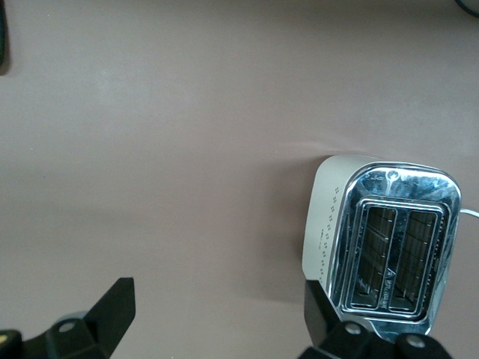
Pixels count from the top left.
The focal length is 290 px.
What is the fingertip distance to the toaster located at column 383, row 220 (meters)? Digits only. Answer: 0.287
